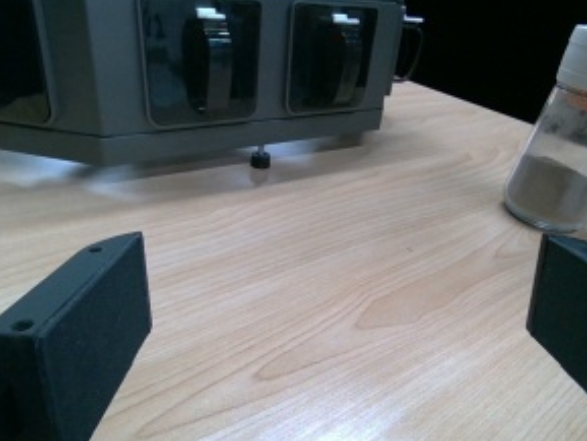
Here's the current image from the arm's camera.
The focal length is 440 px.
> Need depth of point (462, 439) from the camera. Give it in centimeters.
18 cm
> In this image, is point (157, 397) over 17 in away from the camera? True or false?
False
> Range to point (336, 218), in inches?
13 in
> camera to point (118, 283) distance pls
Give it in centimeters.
8 cm
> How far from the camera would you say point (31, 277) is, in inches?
9 in
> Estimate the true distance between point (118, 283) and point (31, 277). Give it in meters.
0.19 m
